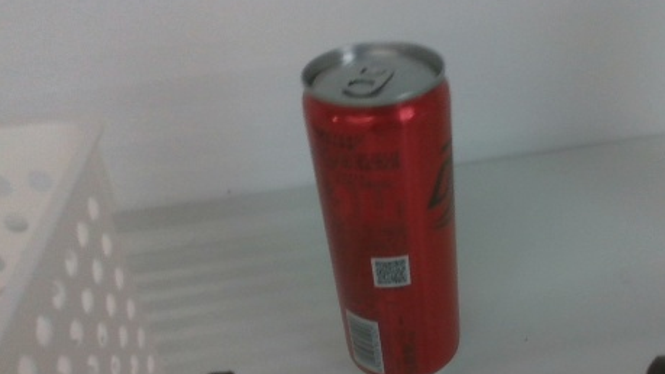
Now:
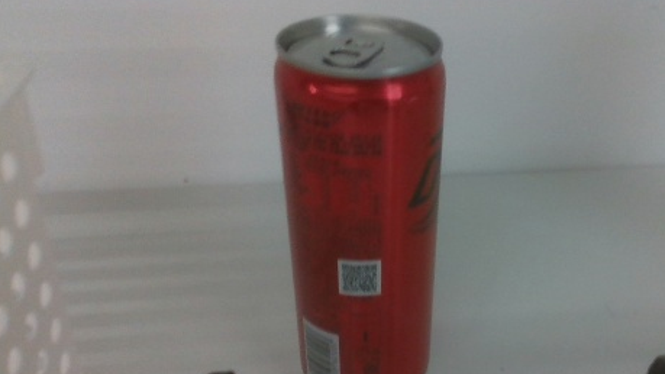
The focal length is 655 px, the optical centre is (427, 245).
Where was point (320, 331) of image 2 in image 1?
[362, 319]
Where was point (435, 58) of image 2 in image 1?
[440, 77]
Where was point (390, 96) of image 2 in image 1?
[403, 117]
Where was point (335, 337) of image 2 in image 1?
[374, 323]
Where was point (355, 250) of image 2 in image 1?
[385, 248]
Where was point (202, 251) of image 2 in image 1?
[250, 256]
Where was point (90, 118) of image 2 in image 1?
[139, 144]
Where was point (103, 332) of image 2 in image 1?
[174, 335]
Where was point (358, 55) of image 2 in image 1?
[373, 83]
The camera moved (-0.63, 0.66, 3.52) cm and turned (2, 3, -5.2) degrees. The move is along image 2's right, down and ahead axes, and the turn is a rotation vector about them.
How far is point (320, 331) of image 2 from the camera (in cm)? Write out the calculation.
Same point in image 1: (362, 319)
Lens distortion: small
With the camera's turn undone = (362, 319) rotated by (-2, -3, 5.2) degrees = (319, 335)
Shift in y = 335 - 331 = 4 px, too small to triangulate
Depth by eye ≈ 24.6 cm
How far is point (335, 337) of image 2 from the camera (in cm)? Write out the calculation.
Same point in image 1: (374, 323)
Lens distortion: small
With the camera's turn undone = (374, 323) rotated by (-2, -3, 5.2) degrees = (331, 340)
Shift in x = 331 - 335 = -4 px, too small to triangulate
Depth by eye ≈ 24.4 cm
